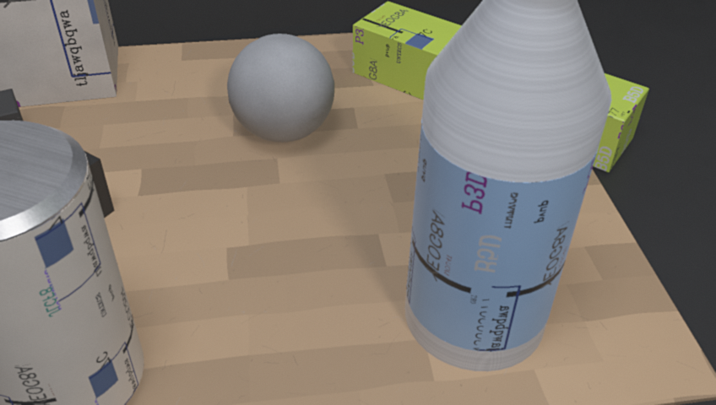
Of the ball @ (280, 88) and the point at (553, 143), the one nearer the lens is the point at (553, 143).
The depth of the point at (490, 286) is 30.2 cm.
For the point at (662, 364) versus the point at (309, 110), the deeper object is the point at (309, 110).
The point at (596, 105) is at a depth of 25.9 cm.
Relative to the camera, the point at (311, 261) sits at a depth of 39.1 cm.
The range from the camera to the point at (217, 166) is 44.8 cm.
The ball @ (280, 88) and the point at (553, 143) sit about 20.5 cm from each other.
